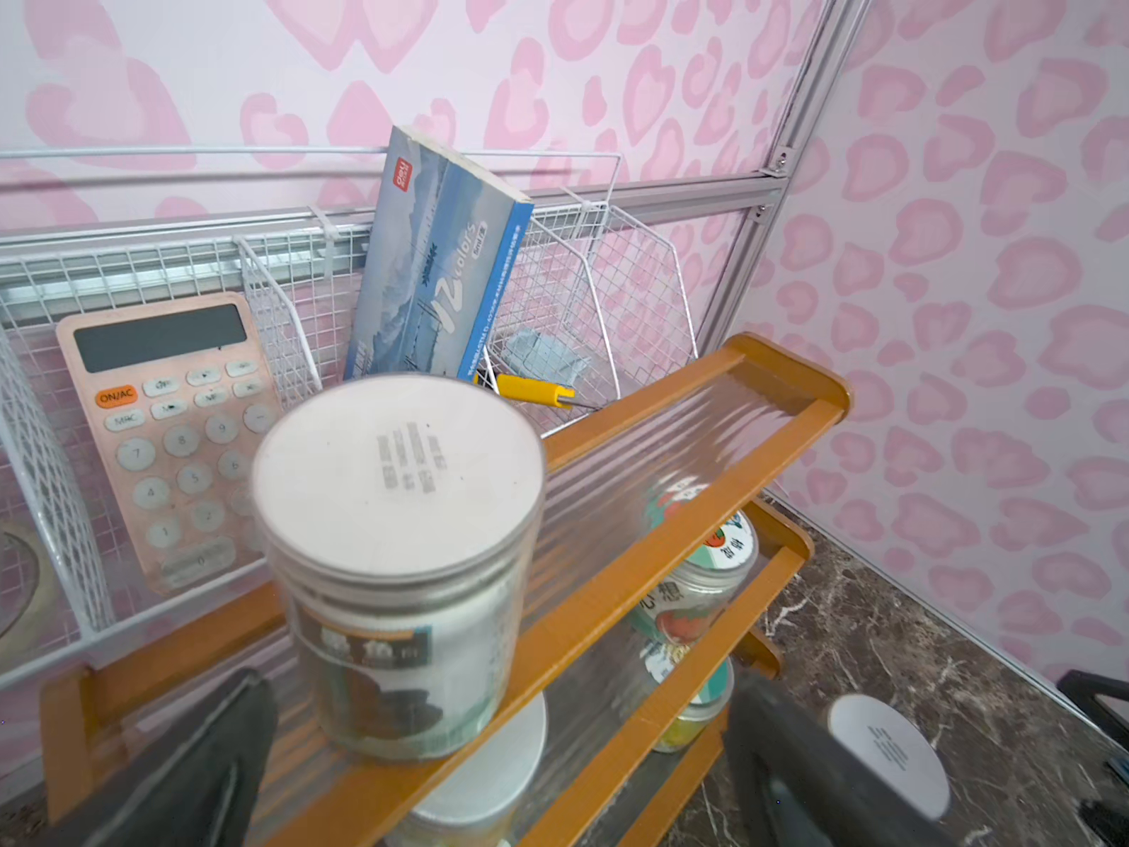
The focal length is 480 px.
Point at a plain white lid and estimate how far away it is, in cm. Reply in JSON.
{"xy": [367, 529], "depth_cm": 11.5}
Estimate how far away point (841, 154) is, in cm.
60.9
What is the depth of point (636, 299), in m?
0.60
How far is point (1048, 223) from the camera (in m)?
0.50
